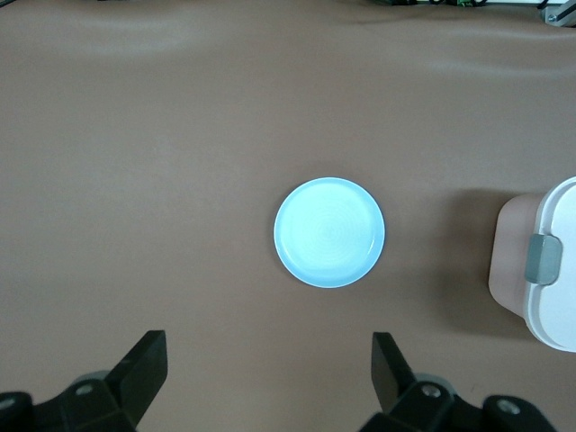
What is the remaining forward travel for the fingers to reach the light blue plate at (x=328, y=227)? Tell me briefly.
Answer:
43.9 cm forward.
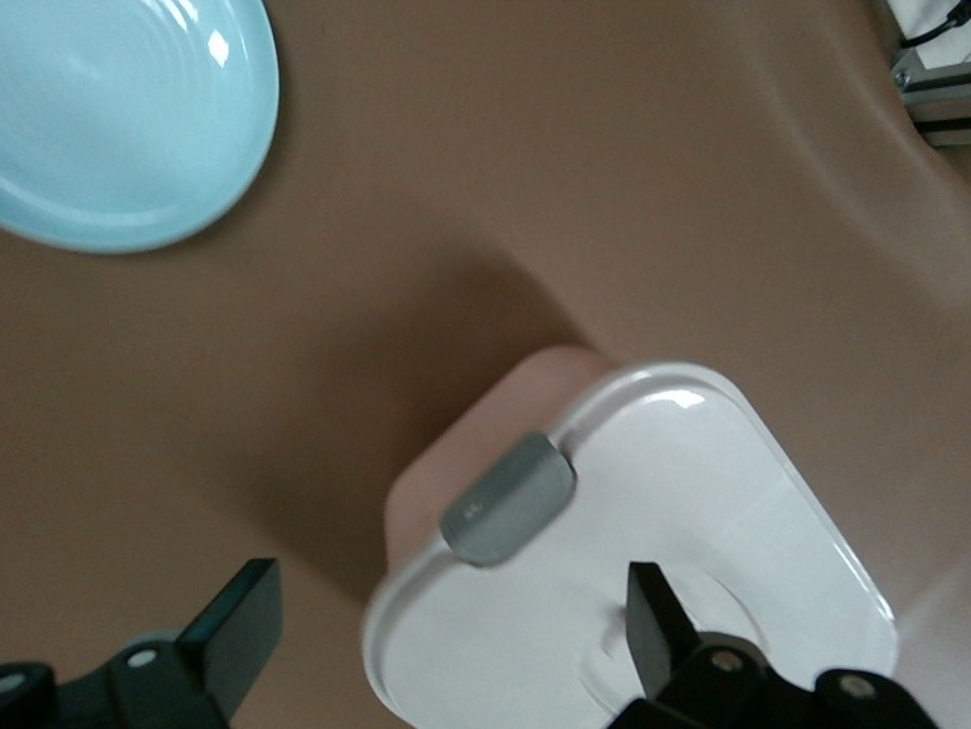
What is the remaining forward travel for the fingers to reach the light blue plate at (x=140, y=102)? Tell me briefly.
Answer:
16.1 cm forward.
